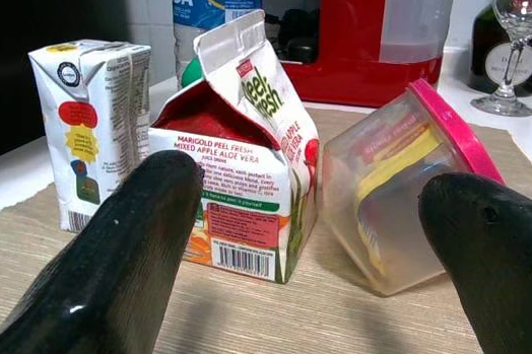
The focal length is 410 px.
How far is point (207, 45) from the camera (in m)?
0.158
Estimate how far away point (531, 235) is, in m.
0.067
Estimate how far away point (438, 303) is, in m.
0.179
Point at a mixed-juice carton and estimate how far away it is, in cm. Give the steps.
Position in the image: (244, 193)
Edges: (200, 35), (280, 283)
Apparent size = sqrt((280 - 200)**2 + (283 - 35)**2) = 261 px
Actual size ~ 11.4 cm
Depth = focal length * actual size / apparent size = 410 * 11.4 / 261 = 17.9 cm
